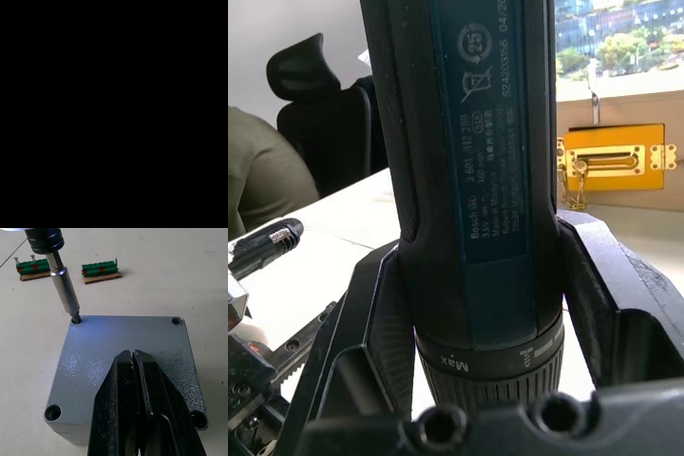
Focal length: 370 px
Q: Which is the far one, the spot at (242, 380) or the olive shirt seen at (229, 176)?
A: olive shirt seen at (229, 176)
Q: Can you tell me which is farther away, the spot at (596, 246) or the spot at (276, 214)?
A: spot at (276, 214)
Q: Distance of the olive shirt seen at (229, 176) relative to the spot at (499, 363)? Use cm. Digits only.
A: 88.8
Q: the depth at the spot at (492, 108)? Use cm. Digits only.
A: 6.3
Q: Quick one: depth of the spot at (499, 363)? Use cm. Digits only.
A: 8.1
Q: Would the spot at (382, 368) be more than 5cm from the camera in this shot?
A: yep
